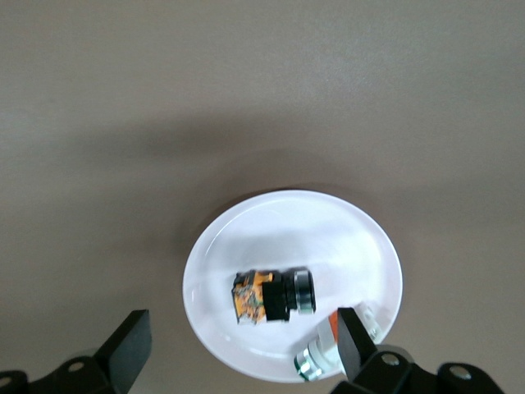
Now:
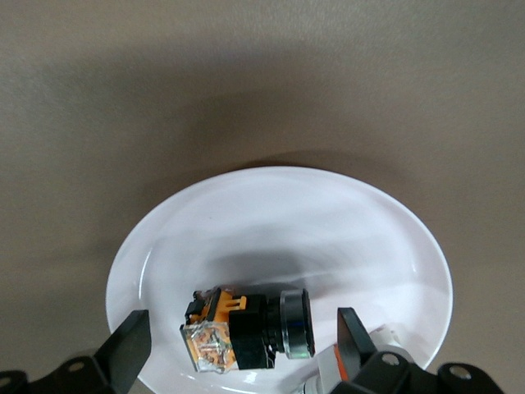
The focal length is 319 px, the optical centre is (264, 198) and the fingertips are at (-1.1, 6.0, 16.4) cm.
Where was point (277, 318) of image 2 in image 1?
[292, 287]
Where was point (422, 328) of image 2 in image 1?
[386, 302]
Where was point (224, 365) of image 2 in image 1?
[257, 318]
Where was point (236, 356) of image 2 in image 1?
[266, 310]
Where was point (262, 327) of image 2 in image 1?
[283, 292]
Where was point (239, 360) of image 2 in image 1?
[267, 313]
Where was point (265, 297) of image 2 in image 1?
[284, 275]
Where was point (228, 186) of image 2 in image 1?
[262, 203]
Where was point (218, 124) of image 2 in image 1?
[256, 167]
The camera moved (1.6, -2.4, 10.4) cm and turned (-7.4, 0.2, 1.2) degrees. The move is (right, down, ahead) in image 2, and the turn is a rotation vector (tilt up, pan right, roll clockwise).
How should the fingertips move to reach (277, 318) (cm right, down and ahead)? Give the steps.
Match in image 1: (292, 287)
Lens distortion: small
With the camera's turn undone = (292, 287) rotated by (7.4, -0.2, -1.2) degrees = (292, 243)
Parallax in y = 243 − 318 = -75 px
Pixels from centre = 243 − 198 = 45 px
Depth = (focal length × move down − pixels from centre × move ahead) ÷ parallax = (319 × (-2.4) − 45 × 10.4) ÷ (-75) = (-765.6 − 468) ÷ (-75) = -1233.6 ÷ (-75) = 16.4 cm
Right of the camera = (x − centre x) × depth ÷ focal length = (277 − 264) × 16.4 ÷ 319 = 0.7 cm
Down from the camera = (y − centre y) × depth ÷ focal length = (318 − 198) × 16.4 ÷ 319 = 6.2 cm
Offset = (right, down, depth) − fingertips = (0.7, 6.2, 16.4) − (-1.1, 6.0, 16.4) = (1.8, 0.2, 0.0) cm
Between the fingers? yes
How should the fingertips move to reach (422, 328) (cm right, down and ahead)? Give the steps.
Match in image 1: (386, 302)
Lens distortion: small
With the camera's turn undone = (386, 302) rotated by (7.4, -0.2, -1.2) degrees = (382, 255)
Parallax in y = 255 − 328 = -73 px
Pixels from centre = 255 − 198 = 57 px
Depth = (focal length × move down − pixels from centre × move ahead) ÷ parallax = (319 × (-2.4) − 57 × 10.4) ÷ (-73) = (-765.6 − 592.8) ÷ (-73) = -1358.4 ÷ (-73) = 18.6 cm
Right of the camera = (x − centre x) × depth ÷ focal length = (422 − 264) × 18.6 ÷ 319 = 9.2 cm
Down from the camera = (y − centre y) × depth ÷ focal length = (328 − 198) × 18.6 ÷ 319 = 7.6 cm
Offset = (right, down, depth) − fingertips = (9.2, 7.6, 18.6) − (-1.1, 6.0, 16.4) = (10.3, 1.6, 2.2) cm
Between the fingers? no
